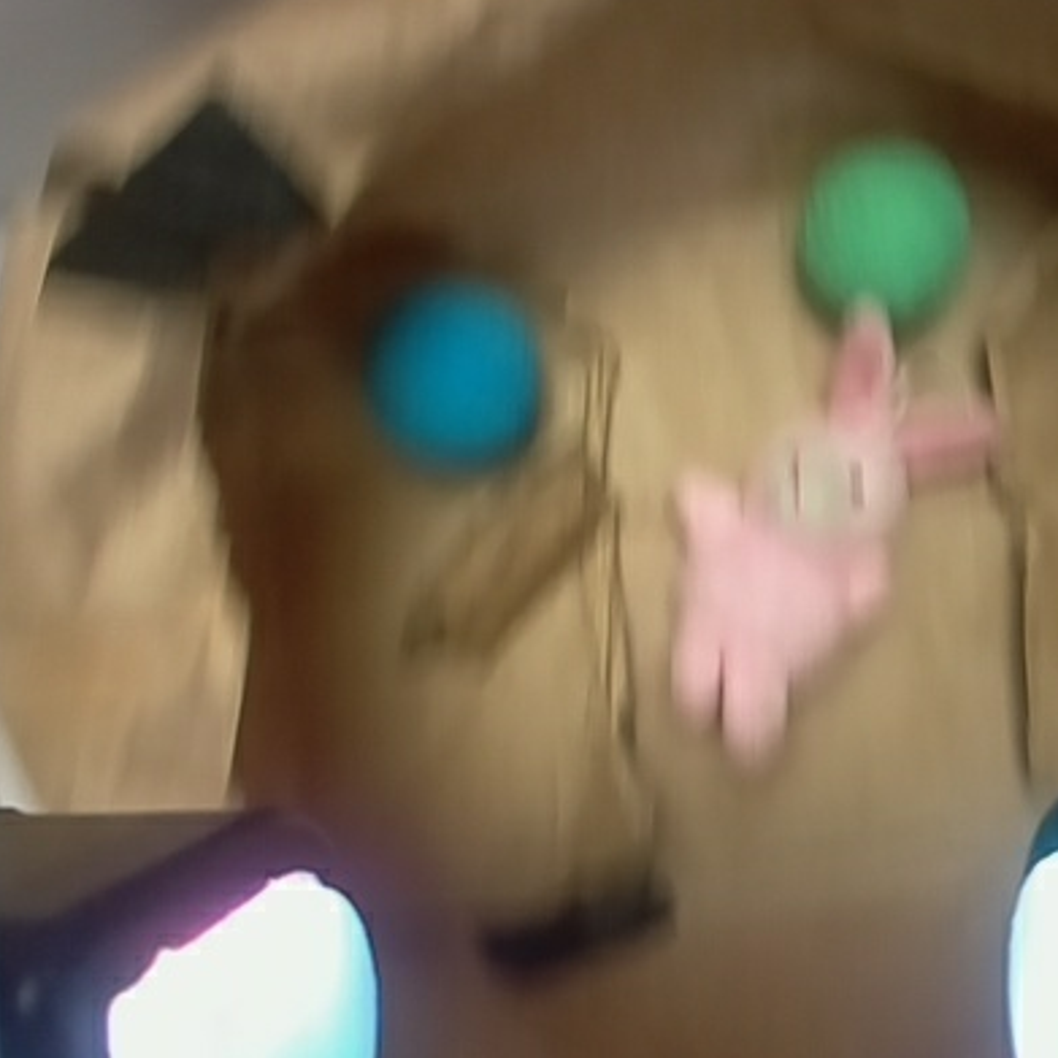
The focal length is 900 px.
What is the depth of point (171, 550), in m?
0.127
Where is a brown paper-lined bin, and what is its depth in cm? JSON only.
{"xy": [104, 572], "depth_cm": 12.3}
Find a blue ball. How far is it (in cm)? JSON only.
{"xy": [453, 374], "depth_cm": 18.8}
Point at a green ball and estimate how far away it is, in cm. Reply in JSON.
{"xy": [886, 225], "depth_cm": 19.5}
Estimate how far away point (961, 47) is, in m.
0.173
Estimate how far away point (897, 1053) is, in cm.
22.4
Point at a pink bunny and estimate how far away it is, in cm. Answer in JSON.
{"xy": [794, 545], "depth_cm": 19.8}
